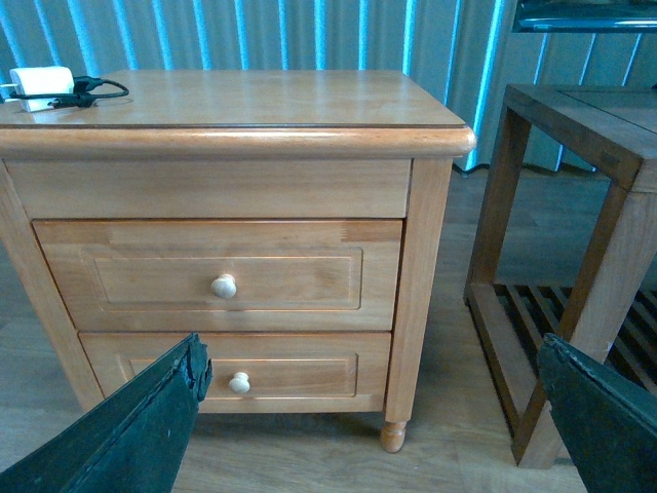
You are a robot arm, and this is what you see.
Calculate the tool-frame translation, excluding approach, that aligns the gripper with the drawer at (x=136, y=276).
It's 21.4 cm to the left and 17.0 cm down in the gripper's frame.
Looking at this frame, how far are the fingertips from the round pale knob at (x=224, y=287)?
Close to 34.2 cm.
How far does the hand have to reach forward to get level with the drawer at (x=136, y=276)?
28.4 cm from the fingertips.
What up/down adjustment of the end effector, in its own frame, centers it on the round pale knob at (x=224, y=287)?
Shift 17.3 cm down.
